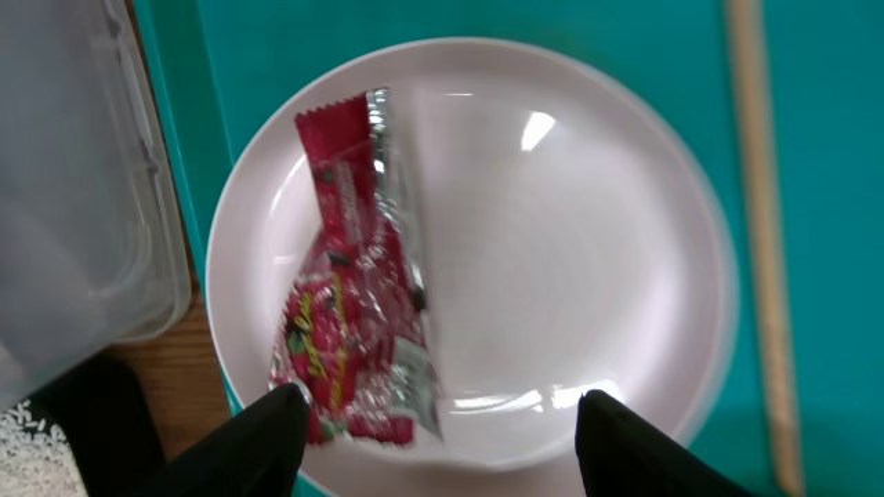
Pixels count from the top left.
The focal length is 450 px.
What's the sideways correction so the jaws line up with the plate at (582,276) in cm? Tell me briefly.
Close to 5 cm right.
From the fingertips, how far forward (along the gripper axis) is the plate in cm? Tell me briefly.
I'd say 8 cm.
